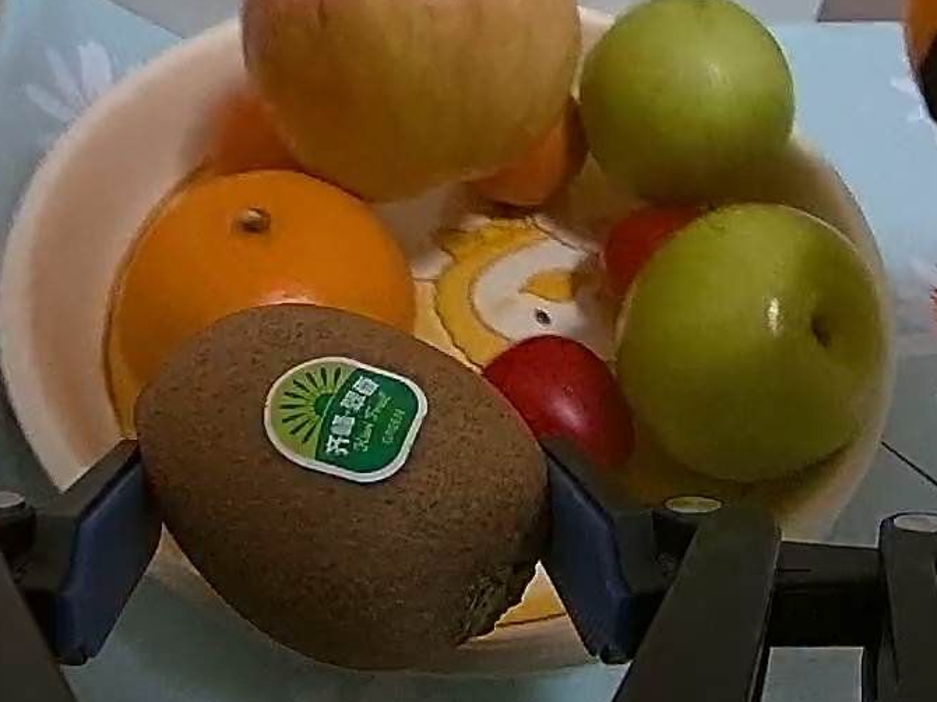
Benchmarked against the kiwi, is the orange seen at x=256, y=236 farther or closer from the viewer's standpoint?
farther
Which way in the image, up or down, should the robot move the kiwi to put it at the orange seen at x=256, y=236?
up
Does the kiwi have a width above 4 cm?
yes
